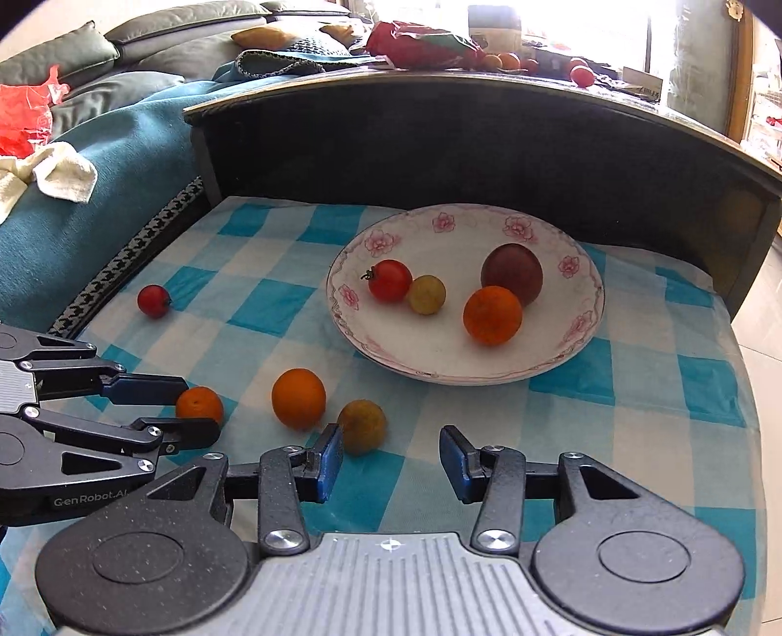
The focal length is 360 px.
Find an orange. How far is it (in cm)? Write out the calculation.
Location: (492, 314)
Opposite edges: (474, 338), (511, 292)
Size in pixels = √((511 - 474)² + (338 - 292)²) = 59 px
True size ≈ 3.3 cm
Distance from the camera = focal length × true size / size in pixels = 360 × 3.3 / 59 = 20.1 cm
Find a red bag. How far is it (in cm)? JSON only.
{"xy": [411, 45], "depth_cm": 25.6}
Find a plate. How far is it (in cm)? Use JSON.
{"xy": [446, 241], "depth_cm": 27.7}
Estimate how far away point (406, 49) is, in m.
0.260
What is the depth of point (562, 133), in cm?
21.8
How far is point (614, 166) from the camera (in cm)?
21.9
